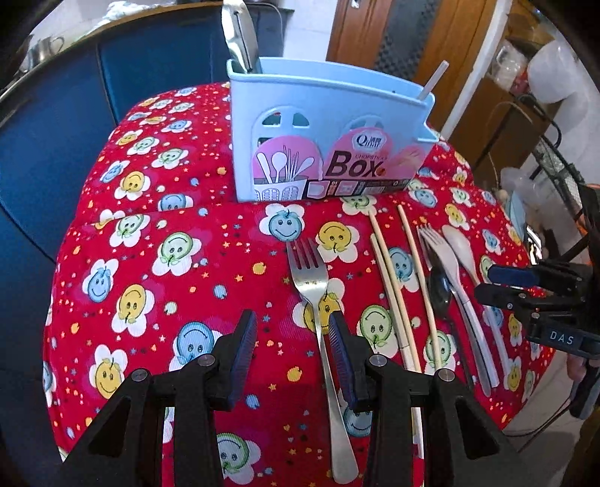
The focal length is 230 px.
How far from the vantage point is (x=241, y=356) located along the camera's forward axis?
0.281ft

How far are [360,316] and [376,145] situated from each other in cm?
13.1

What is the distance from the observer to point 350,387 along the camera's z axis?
6.9 cm

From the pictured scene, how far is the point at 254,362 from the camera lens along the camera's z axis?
13.0 cm

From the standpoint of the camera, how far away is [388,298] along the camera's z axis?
155 mm

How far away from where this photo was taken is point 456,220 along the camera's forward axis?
0.213 metres

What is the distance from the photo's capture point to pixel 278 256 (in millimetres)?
164

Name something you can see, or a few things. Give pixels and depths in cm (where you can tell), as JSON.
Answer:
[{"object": "metal utensil", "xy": [240, 33]}, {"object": "silver metal fork", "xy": [318, 318], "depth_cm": 14.1}]

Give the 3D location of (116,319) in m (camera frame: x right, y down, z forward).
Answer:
(-0.128, 0.045, 0.125)

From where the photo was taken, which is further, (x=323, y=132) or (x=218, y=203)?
(x=218, y=203)

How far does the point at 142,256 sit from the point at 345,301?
155mm

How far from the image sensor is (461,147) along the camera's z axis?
997 mm

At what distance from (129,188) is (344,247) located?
0.216 metres

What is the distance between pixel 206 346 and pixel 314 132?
15.7 centimetres

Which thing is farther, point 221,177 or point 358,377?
point 221,177

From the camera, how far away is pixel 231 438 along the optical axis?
10.3 cm

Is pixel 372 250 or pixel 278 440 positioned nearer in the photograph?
pixel 278 440

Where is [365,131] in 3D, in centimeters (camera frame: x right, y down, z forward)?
(5.2, -9.1, 14.6)
